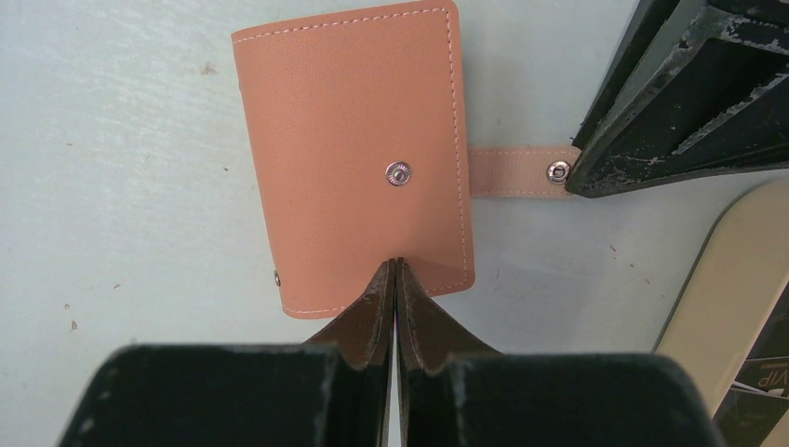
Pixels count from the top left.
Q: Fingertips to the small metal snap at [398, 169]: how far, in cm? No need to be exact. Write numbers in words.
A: Four centimetres
